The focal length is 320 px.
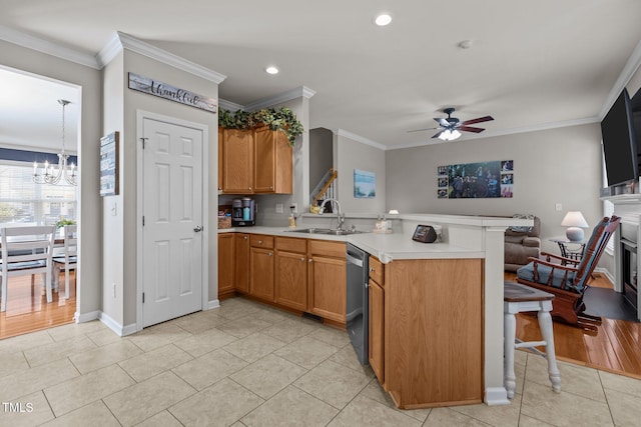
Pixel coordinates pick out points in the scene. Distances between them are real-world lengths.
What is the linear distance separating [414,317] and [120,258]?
2.58 meters

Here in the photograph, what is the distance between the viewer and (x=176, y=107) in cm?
320

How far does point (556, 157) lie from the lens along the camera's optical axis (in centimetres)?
578

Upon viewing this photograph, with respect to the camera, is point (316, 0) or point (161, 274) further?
point (161, 274)

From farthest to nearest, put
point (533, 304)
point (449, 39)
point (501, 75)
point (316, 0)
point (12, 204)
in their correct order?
1. point (12, 204)
2. point (501, 75)
3. point (449, 39)
4. point (316, 0)
5. point (533, 304)

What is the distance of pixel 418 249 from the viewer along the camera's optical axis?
188 centimetres

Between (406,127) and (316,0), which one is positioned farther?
(406,127)

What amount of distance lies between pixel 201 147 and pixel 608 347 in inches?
162

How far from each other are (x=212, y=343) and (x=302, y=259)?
3.61 ft

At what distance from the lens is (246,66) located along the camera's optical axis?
11.2 feet

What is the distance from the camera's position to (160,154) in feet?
10.1

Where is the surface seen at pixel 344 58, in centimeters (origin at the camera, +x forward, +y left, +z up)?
(329, -25, 162)

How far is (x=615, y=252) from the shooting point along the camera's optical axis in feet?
13.9

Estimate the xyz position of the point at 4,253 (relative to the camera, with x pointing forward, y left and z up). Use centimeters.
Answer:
(360, 360, -46)

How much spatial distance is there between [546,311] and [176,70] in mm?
3769

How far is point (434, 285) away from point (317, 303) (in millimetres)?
1484

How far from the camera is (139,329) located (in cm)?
290

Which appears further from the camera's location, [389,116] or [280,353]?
[389,116]

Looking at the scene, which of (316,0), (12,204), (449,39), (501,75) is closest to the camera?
(316,0)

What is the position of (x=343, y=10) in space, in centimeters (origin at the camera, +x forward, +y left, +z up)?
(248, -18, 160)

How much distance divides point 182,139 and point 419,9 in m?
2.46

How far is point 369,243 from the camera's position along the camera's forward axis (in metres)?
2.20

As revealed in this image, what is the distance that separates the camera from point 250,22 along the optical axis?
2637 millimetres
